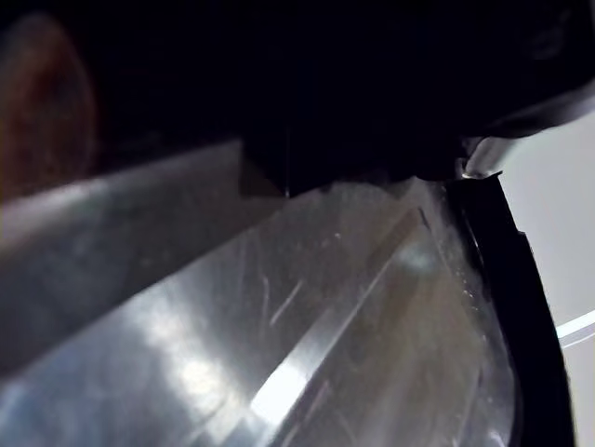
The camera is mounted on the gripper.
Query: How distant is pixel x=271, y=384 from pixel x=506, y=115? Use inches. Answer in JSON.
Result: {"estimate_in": 3.1}
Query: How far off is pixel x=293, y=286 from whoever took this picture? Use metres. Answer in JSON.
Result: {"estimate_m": 0.081}
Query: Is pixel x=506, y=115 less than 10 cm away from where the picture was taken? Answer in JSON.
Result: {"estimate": true}
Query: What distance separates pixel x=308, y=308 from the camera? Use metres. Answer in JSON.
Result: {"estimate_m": 0.086}
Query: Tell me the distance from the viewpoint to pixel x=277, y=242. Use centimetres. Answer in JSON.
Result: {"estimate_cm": 7.7}
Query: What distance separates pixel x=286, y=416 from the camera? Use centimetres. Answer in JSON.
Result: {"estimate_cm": 6.8}
